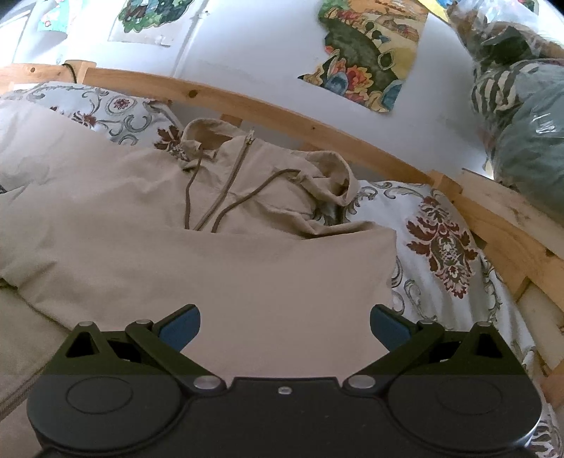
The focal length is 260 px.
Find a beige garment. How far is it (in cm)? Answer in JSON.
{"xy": [232, 164], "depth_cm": 38.3}
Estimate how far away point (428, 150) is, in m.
0.59
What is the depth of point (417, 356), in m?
0.06
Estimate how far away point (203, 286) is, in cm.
26.4
